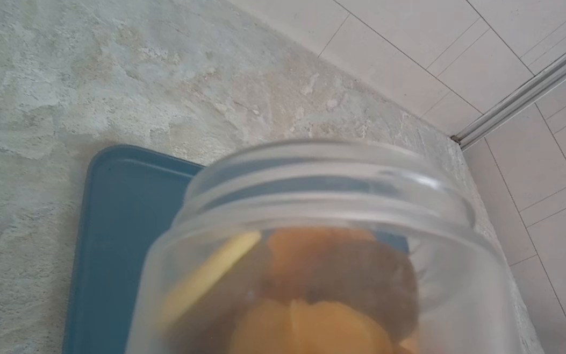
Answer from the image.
(1) What depth does the camera see pixel (553, 189) at (cm)?
Solution: 68.3 centimetres
(2) Please determine how far apart pixel (235, 16) and pixel (62, 279) are. In cm, please.
Solution: 38.2 centimetres
(3) If I'm looking through this camera, how far away is pixel (62, 279) (cm)?
Solution: 24.0 centimetres
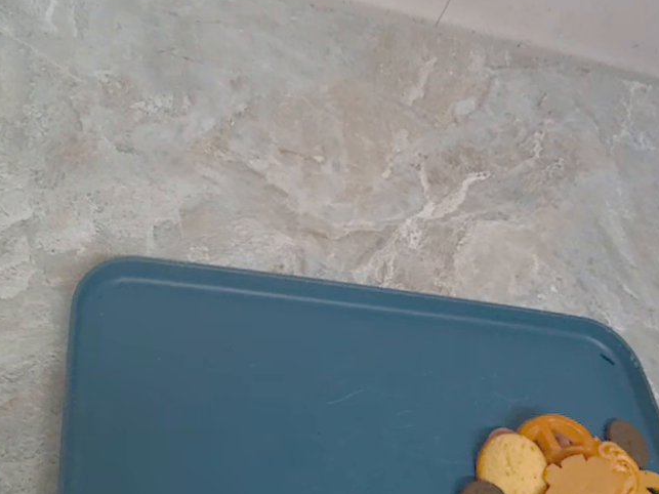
(4) What depth does the camera see pixel (50, 173) at (cm)?
Solution: 38.3 centimetres
(5) Please determine how far apart pixel (355, 7) and pixel (378, 464) are. In cm, please.
Solution: 38.2 centimetres
(6) If I'm looking through this camera, how far away is pixel (376, 116) (cm)?
Solution: 53.1 centimetres
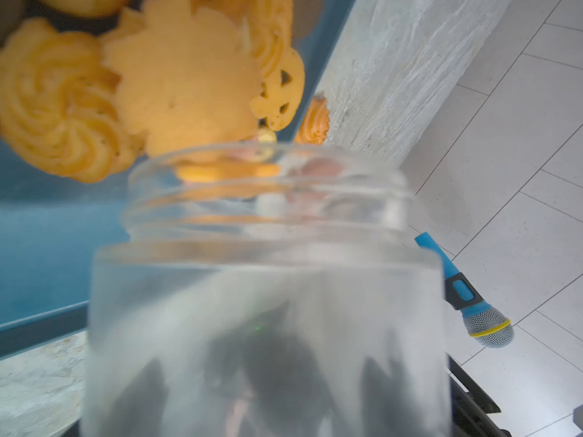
(7) What depth does the camera see pixel (543, 282) at (cm)?
Solution: 44.3 centimetres
(8) Please determine how far apart pixel (197, 123) and pixel (153, 83) are. In cm, please.
Solution: 1.7 centimetres
(9) If I'm looking through this camera, how far away is pixel (3, 357) (cm)?
Solution: 9.5 centimetres
